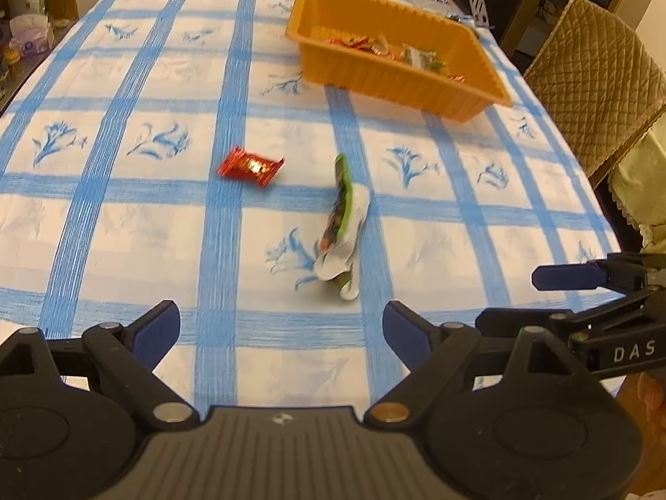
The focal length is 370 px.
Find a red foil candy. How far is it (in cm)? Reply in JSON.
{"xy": [245, 166], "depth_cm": 30.4}
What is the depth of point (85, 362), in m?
0.082
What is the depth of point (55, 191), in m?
0.283
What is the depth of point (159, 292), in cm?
24.9
